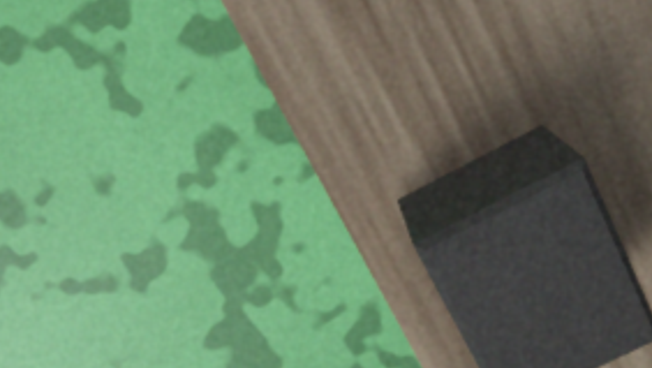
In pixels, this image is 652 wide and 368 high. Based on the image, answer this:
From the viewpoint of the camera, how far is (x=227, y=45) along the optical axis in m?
0.136

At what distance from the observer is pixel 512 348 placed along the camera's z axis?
0.123m

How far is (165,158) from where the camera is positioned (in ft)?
0.461

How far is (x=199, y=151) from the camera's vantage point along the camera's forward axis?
140 millimetres

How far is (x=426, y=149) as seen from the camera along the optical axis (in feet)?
0.461

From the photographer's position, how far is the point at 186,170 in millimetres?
141

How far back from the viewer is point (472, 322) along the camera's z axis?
122 mm

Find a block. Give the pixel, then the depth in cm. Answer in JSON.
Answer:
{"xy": [530, 267], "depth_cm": 12.0}
